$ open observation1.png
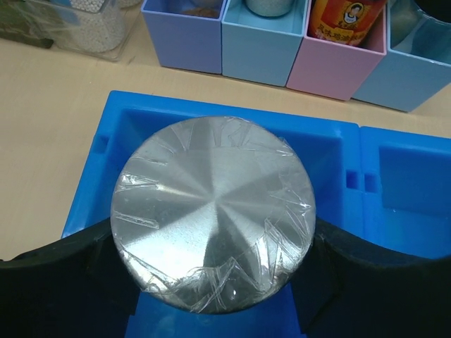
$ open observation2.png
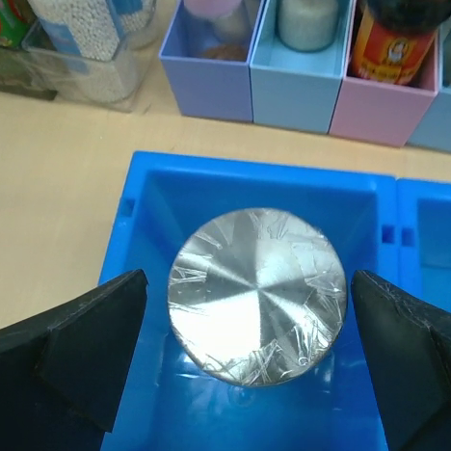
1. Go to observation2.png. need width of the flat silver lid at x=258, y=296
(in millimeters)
Maybe 62 mm.
